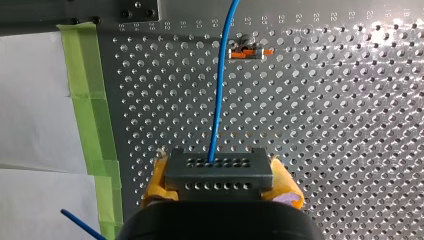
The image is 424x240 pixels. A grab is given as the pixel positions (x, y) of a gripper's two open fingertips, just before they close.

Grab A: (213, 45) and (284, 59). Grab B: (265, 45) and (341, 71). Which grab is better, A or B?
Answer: A

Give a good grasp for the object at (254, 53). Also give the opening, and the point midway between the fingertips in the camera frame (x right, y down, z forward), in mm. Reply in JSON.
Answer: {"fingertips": [[248, 69], [250, 30]], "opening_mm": 31, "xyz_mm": [30, -65, 250]}

